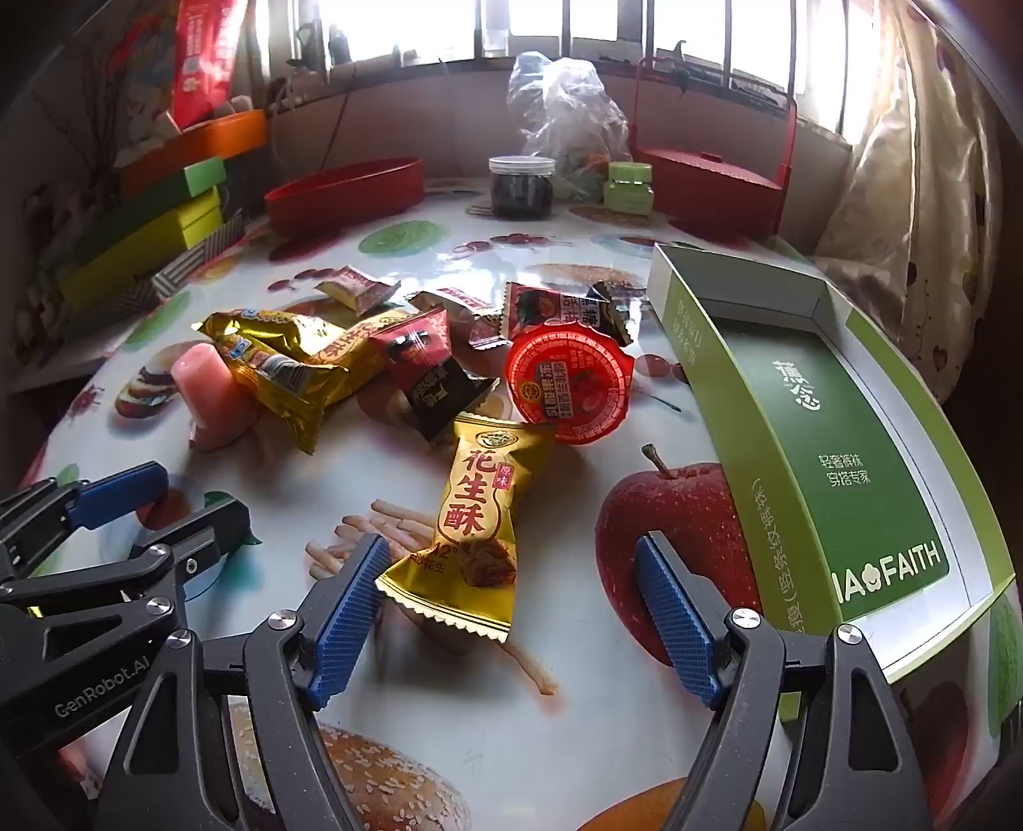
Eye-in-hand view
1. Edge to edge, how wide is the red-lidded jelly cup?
0.047 m
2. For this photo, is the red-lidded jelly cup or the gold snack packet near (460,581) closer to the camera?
the gold snack packet
